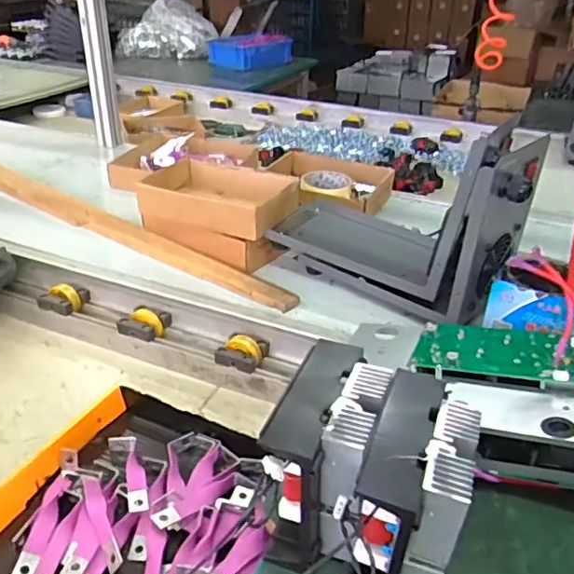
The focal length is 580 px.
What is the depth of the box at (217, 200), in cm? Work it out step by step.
Edges: (138, 183), (292, 212)
Actual size ≈ 23.9 cm
Size in pixels = √((292 − 138)² + (212 − 183)²) = 157 px
Distance = focal length × actual size / size in pixels = 580 × 23.9 / 157 = 88.3 cm
